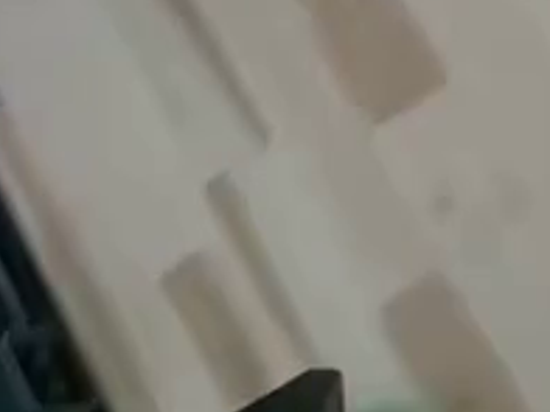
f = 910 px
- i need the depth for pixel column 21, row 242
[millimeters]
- Roughly 516mm from the viewpoint.
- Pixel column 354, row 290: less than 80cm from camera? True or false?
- True
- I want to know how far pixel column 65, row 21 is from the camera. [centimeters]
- It's about 52.4cm away.
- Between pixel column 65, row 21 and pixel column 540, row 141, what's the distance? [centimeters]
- Straight line: 26.4cm.
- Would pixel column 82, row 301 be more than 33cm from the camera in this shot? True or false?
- True
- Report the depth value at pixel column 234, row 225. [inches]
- I'd estimate 18.3in.
